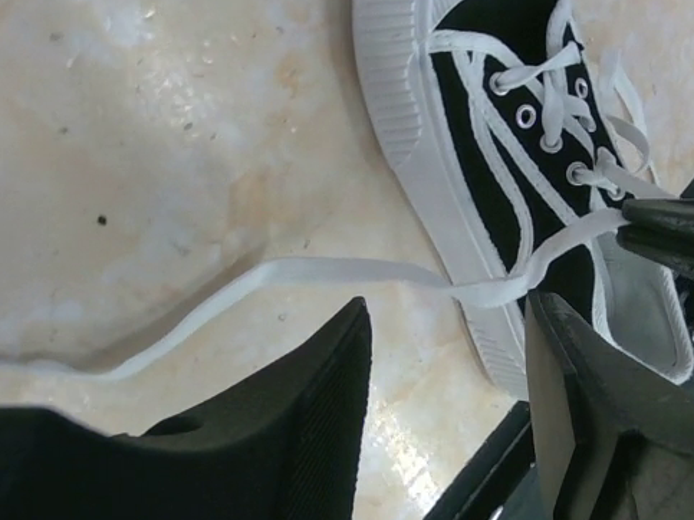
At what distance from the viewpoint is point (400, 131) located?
23.6 centimetres

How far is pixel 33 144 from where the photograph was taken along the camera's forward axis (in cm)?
18.8

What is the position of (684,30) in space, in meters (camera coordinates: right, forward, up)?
(0.229, 0.384, 0.157)

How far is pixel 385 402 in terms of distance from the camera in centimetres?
27.7

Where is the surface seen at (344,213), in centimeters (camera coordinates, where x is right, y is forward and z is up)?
(0.0, 25.1, 1.9)

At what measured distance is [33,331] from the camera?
0.645 feet

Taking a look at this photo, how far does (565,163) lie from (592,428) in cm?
17.0

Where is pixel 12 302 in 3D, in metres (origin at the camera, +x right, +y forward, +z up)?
(-0.092, 0.192, -0.011)

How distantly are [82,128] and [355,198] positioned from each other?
0.100 m

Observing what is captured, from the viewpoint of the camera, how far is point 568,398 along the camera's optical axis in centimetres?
8.9

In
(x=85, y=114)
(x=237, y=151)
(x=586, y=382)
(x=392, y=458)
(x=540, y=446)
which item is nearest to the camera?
(x=586, y=382)

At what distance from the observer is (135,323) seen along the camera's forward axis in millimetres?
212

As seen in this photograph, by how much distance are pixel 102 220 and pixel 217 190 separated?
3.7 centimetres

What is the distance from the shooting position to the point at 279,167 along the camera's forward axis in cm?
23.2

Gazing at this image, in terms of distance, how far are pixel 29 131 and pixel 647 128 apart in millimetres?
339

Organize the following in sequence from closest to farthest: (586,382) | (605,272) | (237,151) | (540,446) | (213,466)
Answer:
(213,466), (586,382), (540,446), (237,151), (605,272)

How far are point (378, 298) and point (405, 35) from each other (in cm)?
10.9

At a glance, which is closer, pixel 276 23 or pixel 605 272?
pixel 276 23

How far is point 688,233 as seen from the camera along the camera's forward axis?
15.9 centimetres

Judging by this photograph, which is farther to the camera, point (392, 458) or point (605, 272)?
point (392, 458)

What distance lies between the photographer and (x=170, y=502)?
5.0 centimetres

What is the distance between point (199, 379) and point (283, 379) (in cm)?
13.9

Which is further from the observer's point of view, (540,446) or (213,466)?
(540,446)
